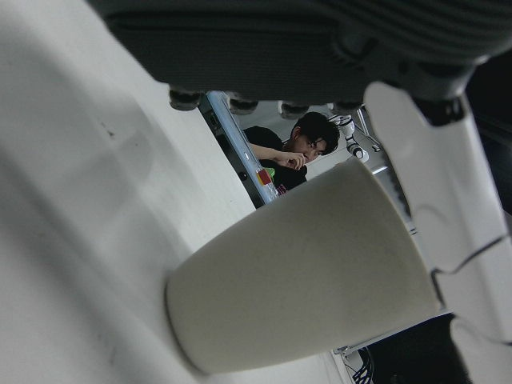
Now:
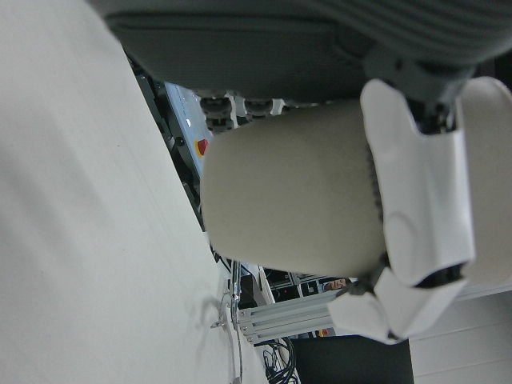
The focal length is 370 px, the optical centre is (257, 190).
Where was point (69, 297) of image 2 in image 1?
[275, 366]
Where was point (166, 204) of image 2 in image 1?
hidden
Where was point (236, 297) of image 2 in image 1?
hidden
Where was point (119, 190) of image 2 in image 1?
hidden
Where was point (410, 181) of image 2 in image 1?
moved
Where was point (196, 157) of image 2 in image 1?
[259, 185]
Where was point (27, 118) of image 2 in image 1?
[197, 202]
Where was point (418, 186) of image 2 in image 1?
moved
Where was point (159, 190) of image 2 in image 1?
hidden
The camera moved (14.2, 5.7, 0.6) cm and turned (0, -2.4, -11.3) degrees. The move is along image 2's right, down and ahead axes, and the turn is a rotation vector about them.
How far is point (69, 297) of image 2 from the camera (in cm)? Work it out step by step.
Same point in image 1: (275, 366)
Lens distortion: small
Without the rotation = (275, 366) rotated by (0, 2.4, 11.3) degrees = (256, 368)
Parallax in x = 256 − 69 = 187 px
Pixels from centre = 256 − 257 = -1 px
Depth = (focal length × move right − pixels from centre × move ahead) ÷ parallax = (370 × 14.2 − (-1) × 0.6) ÷ 187 = (5254 − (-0.6)) ÷ 187 = 5254.6 ÷ 187 = 28.1 cm
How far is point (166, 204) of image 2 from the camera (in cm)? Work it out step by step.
Same point in image 1: hidden, so can't triangulate
Depth by eye ≈ 50.9 cm
